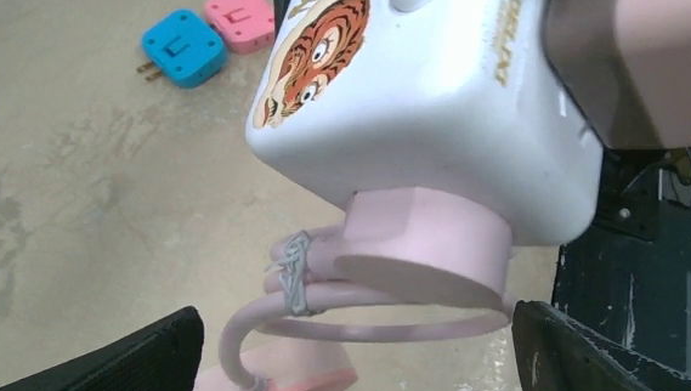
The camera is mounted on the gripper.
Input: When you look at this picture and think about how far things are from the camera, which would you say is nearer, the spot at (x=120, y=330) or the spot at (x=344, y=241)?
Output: the spot at (x=344, y=241)
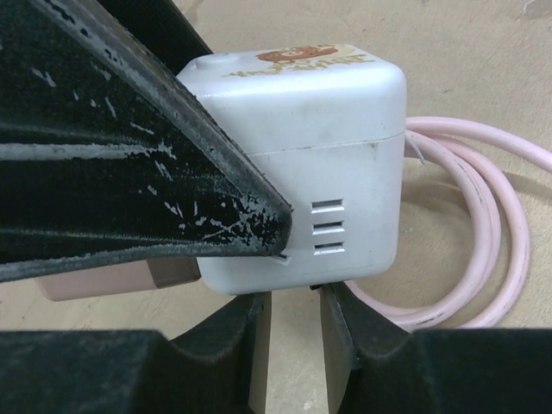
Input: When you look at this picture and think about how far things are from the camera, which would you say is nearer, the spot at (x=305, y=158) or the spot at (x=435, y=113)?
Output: the spot at (x=305, y=158)
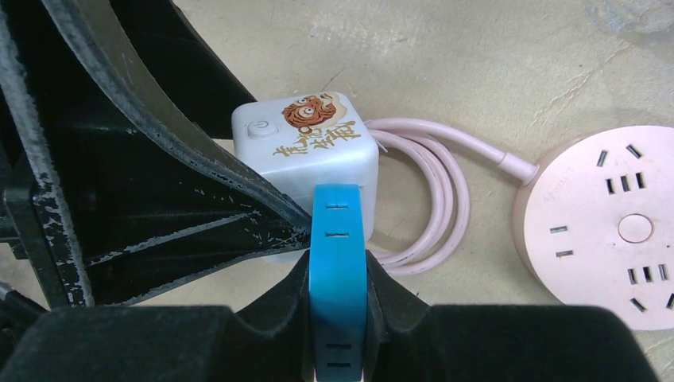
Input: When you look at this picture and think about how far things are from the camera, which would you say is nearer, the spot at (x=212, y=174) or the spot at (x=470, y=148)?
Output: the spot at (x=212, y=174)
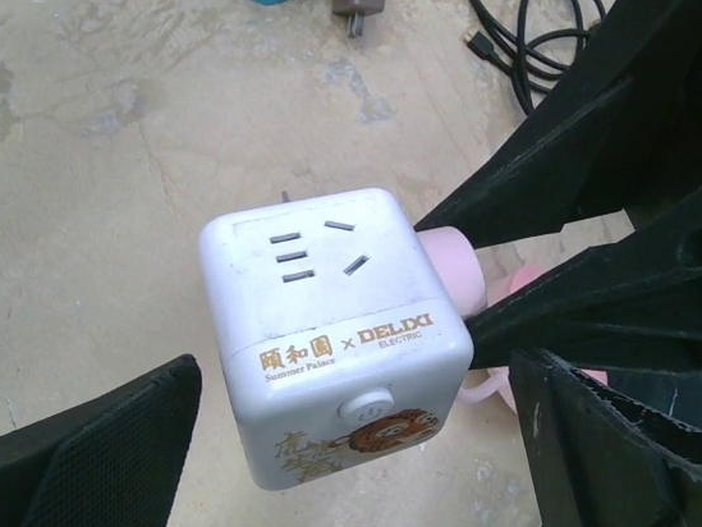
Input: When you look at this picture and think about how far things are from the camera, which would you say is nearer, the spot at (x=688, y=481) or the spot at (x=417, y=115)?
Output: the spot at (x=688, y=481)
